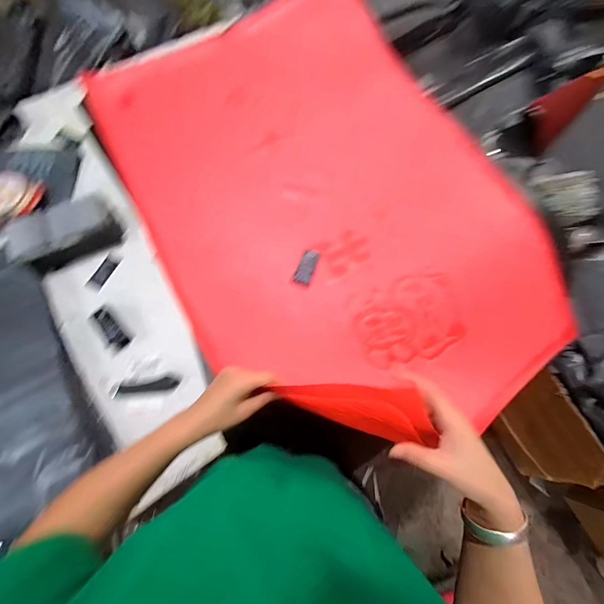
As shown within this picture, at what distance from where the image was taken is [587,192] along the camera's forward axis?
2.386 feet

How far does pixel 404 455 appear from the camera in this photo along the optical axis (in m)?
0.29

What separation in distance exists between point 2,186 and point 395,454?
41.02 inches

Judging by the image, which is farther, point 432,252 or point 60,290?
point 60,290

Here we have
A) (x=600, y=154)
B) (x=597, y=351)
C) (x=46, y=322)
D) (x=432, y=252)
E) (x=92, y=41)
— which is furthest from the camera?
(x=92, y=41)

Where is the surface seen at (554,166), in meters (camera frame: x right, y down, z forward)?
(0.821, -0.440, 0.945)

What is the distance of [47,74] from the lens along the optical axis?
1.26 metres

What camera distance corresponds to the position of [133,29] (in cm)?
125.2

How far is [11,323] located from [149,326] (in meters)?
0.29

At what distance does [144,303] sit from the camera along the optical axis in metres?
0.68

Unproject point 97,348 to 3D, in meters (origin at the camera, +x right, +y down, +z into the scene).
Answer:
(-0.460, 0.105, 0.655)

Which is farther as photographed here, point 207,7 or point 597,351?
point 207,7

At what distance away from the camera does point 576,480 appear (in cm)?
85.2

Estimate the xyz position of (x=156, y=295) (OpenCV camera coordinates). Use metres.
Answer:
(-0.343, -0.016, 0.687)

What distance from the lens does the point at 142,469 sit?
33.6 cm

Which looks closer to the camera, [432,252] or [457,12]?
[432,252]

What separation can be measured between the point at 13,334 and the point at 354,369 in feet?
2.43

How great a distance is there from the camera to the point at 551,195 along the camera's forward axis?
739mm

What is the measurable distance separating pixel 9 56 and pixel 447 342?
2026 millimetres

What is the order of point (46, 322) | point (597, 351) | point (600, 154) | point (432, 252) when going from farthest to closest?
point (600, 154), point (597, 351), point (46, 322), point (432, 252)

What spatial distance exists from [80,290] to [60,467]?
1.242ft

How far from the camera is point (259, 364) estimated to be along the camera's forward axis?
1.810 ft

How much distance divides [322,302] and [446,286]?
0.840 feet
